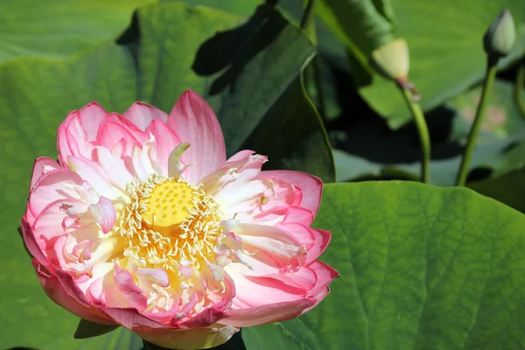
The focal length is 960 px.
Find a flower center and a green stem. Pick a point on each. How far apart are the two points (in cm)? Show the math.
Flower center: at (169, 223), depth ≈ 59.5 cm
Green stem: at (477, 122), depth ≈ 77.1 cm
Gap across the image ≈ 24.0 cm
Depth gap = 77.1 - 59.5 = 17.6 cm
Total distance = √(gap across the image² + depth gap²) = √(24.0² + 17.6²) = 29.8 cm
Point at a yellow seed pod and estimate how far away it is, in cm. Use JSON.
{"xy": [392, 59], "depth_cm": 78.0}
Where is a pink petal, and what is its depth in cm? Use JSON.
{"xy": [198, 135], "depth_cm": 61.9}
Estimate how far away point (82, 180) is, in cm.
57.9
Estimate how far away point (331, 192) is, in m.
0.641
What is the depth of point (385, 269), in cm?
62.3
